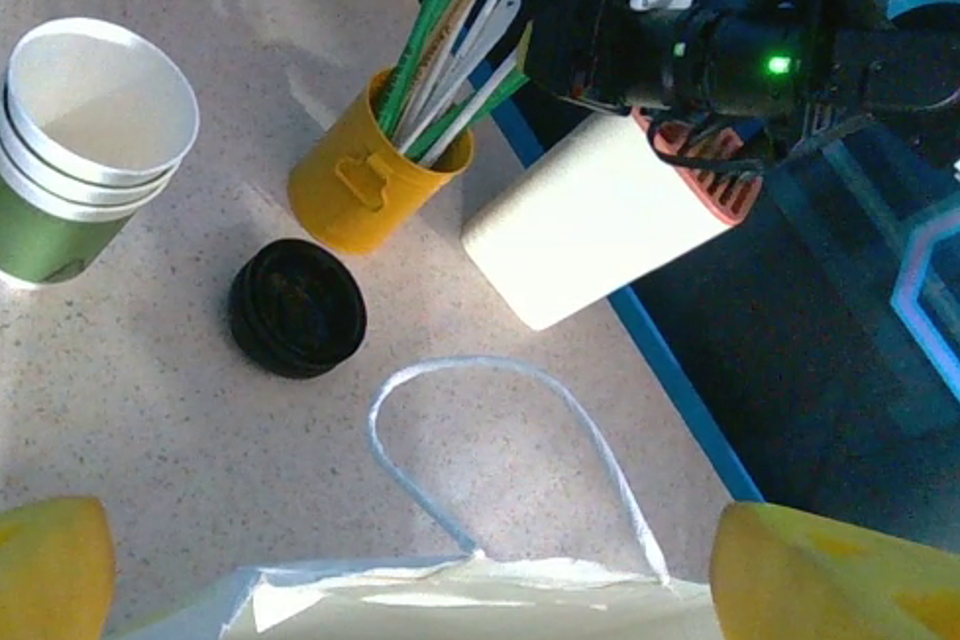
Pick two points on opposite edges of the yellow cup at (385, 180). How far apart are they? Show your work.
Actual span ~ 8.7 cm
Edges: (328, 130), (419, 210)
Span in pixels = sqrt((419 - 328)**2 + (210 - 130)**2) = 121 px
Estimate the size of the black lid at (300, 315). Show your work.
Actual span ~ 8.7 cm
Edges: (248, 263), (344, 359)
Span in pixels = sqrt((344 - 248)**2 + (359 - 263)**2) = 136 px
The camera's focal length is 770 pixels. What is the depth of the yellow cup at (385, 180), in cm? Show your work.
Distance from the camera = focal length * actual span / span in pixels = 770 * 8.7 / 121 = 55.4 cm
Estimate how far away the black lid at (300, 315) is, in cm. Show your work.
Distance from the camera = focal length * actual span / span in pixels = 770 * 8.7 / 136 = 49.3 cm
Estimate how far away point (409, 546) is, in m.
0.50
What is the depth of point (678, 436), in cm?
72.8
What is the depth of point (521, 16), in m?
0.84
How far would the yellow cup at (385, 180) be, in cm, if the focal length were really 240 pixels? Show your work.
Distance from the camera = focal length * actual span / span in pixels = 240 * 8.7 / 121 = 17.3 cm
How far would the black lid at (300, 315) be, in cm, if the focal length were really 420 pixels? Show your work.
Distance from the camera = focal length * actual span / span in pixels = 420 * 8.7 / 136 = 26.9 cm
